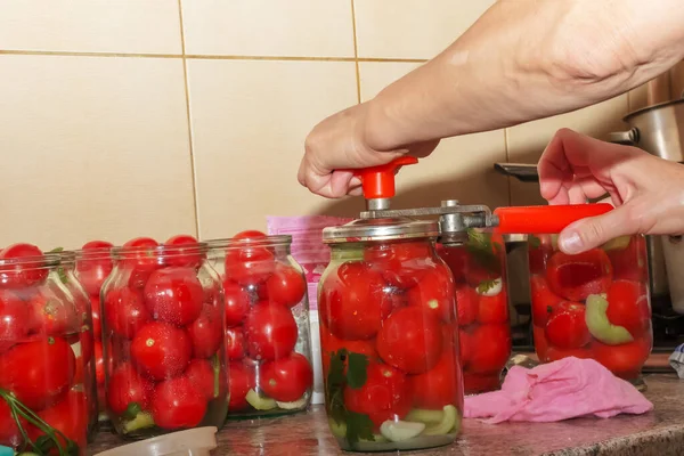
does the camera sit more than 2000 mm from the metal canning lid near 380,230 no
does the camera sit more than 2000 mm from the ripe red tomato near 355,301 no
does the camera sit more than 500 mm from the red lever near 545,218 yes
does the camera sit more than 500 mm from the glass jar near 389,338 yes
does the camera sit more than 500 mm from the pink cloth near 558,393 yes
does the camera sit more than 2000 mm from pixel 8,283 no
